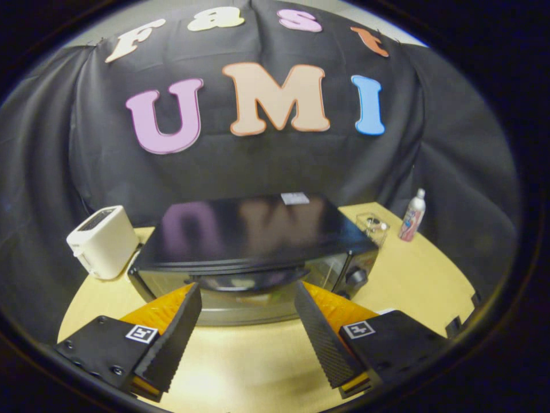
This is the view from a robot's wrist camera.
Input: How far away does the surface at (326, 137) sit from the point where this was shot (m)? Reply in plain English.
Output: Seen from the camera, the surface at (326, 137) lies at a depth of 0.628m.
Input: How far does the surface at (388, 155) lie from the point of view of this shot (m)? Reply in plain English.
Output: The surface at (388, 155) has a depth from the camera of 0.699m.
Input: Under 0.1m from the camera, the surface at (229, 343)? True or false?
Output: False
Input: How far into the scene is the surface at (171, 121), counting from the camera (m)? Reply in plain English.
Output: In camera coordinates, the surface at (171, 121) has a depth of 0.500m.
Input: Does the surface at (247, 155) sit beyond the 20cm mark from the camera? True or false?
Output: True
